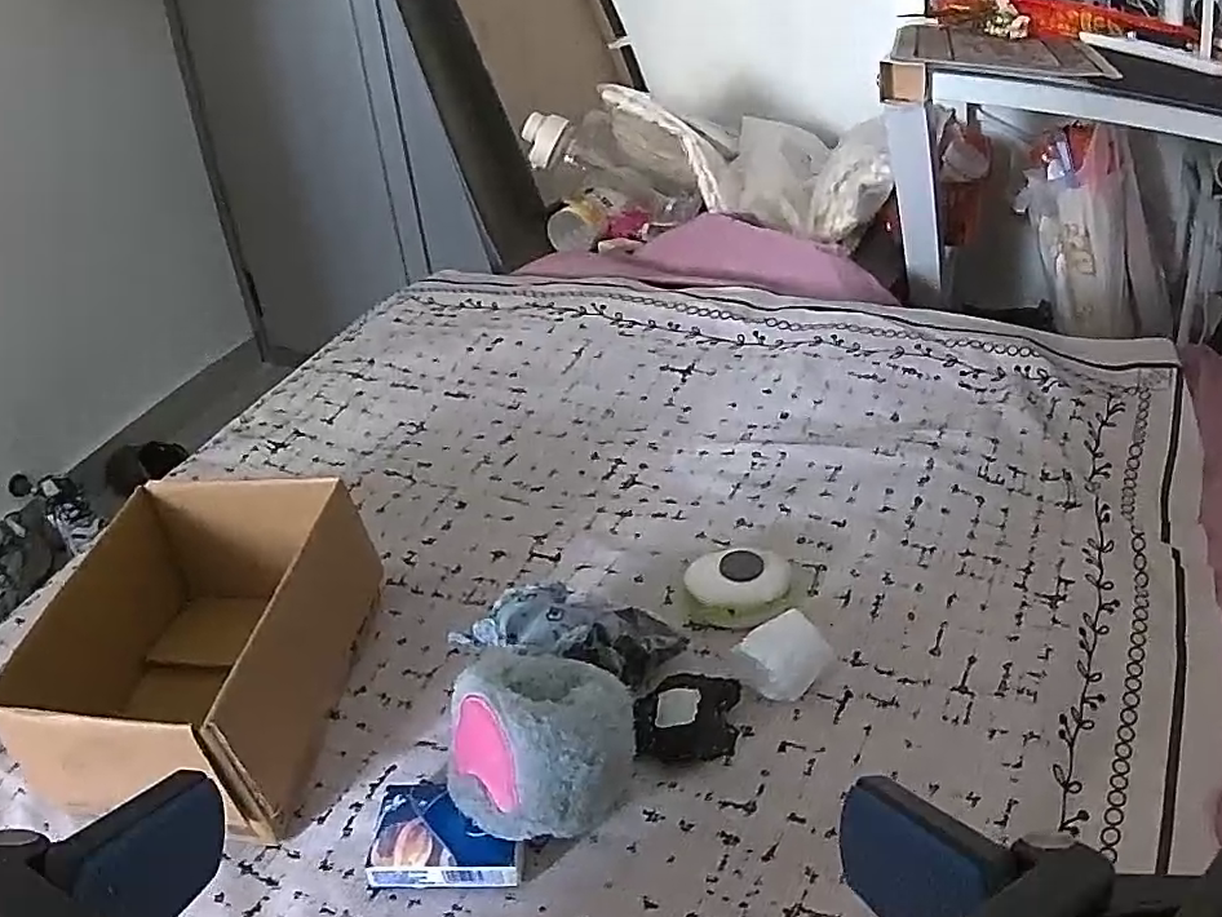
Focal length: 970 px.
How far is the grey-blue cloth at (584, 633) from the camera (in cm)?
51.6
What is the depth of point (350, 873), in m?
0.454
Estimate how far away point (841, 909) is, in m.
0.389
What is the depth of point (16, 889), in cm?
7.5
